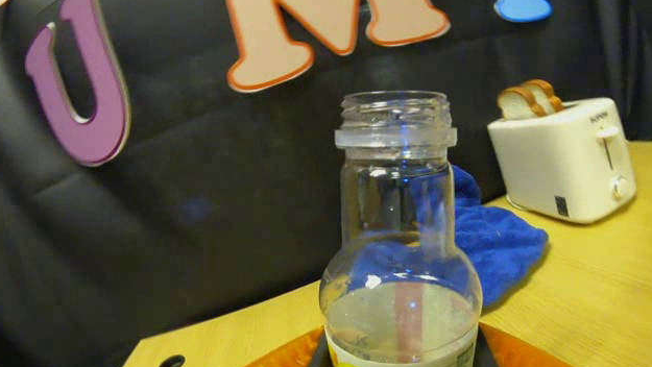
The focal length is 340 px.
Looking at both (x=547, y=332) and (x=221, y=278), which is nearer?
(x=547, y=332)

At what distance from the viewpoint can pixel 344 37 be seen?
0.431m

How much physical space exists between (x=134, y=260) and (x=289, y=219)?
27.3 cm

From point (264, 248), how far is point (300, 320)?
5.27 inches

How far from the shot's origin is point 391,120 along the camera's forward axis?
93 mm

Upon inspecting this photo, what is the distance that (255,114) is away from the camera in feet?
1.445

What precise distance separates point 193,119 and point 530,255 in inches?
18.02

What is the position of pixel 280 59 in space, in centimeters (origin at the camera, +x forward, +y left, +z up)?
(42.4, 6.9, 18.8)

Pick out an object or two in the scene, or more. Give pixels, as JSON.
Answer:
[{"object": "clear water bottle", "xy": [402, 294]}]

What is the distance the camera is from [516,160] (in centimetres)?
41.6

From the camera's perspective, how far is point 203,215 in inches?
18.03

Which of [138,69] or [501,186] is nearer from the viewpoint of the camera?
[138,69]

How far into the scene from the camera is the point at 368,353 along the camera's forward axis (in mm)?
94

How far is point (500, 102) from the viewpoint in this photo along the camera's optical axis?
0.428 m

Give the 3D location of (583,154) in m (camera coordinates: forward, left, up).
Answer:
(0.293, -0.287, 0.039)

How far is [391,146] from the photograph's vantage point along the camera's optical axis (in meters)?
0.092

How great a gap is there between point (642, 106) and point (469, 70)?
0.494 meters

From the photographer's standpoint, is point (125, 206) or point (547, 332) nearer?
point (547, 332)
